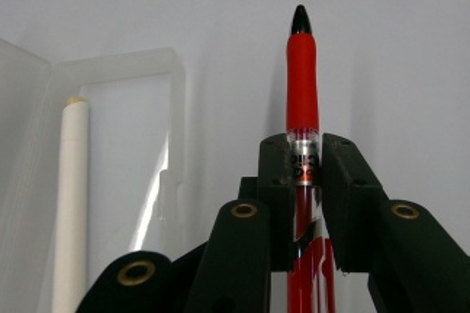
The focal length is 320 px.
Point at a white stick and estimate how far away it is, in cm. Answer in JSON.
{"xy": [70, 236], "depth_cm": 15.0}
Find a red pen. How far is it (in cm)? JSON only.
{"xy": [309, 277], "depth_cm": 8.4}
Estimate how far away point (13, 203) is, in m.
0.17
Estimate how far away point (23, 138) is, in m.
0.17
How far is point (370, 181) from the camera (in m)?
0.07
